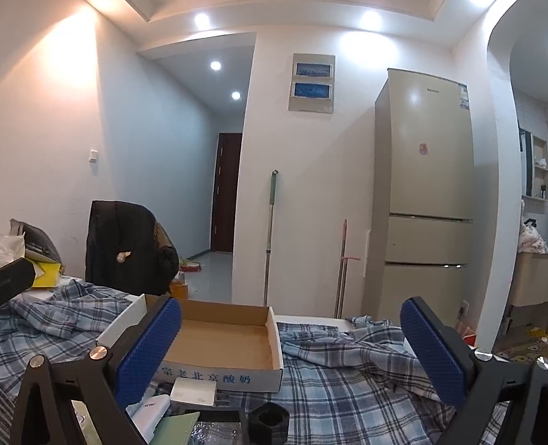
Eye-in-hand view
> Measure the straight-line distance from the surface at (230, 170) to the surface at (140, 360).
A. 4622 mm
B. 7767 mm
A. 4622 mm
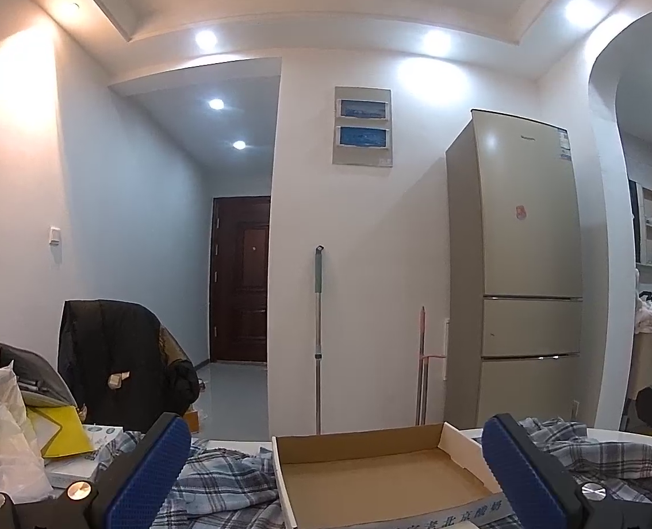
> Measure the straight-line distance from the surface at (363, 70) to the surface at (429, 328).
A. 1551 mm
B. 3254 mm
A. 1551 mm
